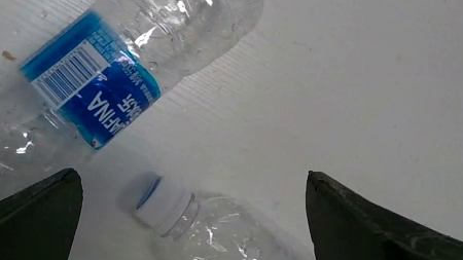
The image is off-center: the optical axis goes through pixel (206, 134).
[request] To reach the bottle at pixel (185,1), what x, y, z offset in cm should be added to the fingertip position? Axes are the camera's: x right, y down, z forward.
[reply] [-0.7, -9.9, 10.0]
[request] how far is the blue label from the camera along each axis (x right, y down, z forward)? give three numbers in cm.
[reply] [-5.2, -2.6, 17.7]
